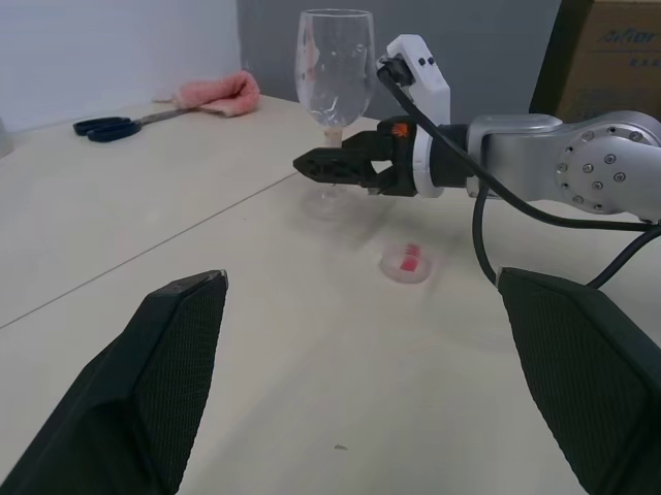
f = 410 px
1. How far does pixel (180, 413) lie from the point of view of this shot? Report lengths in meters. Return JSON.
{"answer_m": 0.072}
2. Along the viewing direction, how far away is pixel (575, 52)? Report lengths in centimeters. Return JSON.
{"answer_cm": 95.1}
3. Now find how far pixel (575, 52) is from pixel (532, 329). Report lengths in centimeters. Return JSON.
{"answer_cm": 112.8}
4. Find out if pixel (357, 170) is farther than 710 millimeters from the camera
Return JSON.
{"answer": false}
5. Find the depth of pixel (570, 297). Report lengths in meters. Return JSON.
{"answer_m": 0.076}
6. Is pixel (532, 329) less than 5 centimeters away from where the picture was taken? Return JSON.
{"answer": false}
